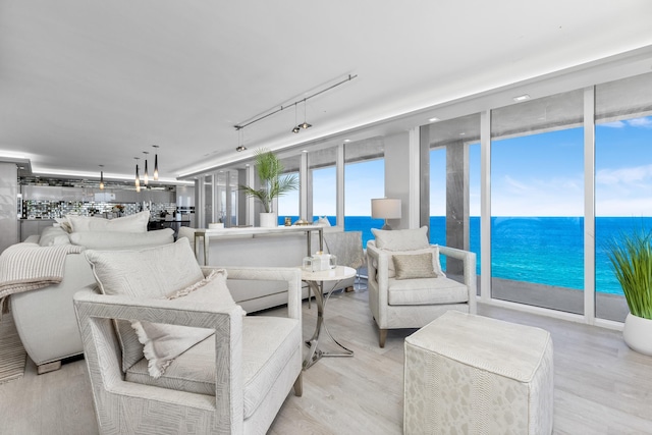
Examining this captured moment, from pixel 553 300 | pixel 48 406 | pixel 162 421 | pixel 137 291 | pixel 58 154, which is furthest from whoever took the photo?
pixel 58 154

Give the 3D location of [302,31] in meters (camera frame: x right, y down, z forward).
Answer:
(-0.20, -1.53, 2.41)

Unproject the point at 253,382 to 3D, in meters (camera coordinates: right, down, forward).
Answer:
(-0.28, 0.63, 1.12)

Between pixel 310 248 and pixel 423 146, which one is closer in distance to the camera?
pixel 310 248

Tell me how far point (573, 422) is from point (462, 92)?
10.8 feet

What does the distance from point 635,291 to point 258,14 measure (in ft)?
12.2

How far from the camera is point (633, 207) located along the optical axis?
2.89m

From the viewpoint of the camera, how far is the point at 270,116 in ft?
15.2

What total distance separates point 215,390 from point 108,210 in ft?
41.3

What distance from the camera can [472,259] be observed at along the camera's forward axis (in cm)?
254

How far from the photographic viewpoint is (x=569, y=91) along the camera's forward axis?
10.3ft

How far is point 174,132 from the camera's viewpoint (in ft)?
18.2

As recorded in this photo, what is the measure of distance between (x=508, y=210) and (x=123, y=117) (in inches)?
228

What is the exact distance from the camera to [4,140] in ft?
19.1

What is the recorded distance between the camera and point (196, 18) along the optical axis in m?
2.25

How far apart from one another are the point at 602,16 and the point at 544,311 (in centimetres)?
274

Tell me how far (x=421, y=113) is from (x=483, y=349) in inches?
128

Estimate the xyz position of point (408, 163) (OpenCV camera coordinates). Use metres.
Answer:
(1.29, -0.85, 4.61)

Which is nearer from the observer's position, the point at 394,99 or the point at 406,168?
the point at 394,99

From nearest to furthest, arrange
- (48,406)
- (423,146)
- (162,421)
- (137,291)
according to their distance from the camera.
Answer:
1. (162,421)
2. (137,291)
3. (48,406)
4. (423,146)

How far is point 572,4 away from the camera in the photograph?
6.81ft

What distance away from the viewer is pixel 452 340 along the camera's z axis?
142cm

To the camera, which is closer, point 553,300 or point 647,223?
point 647,223
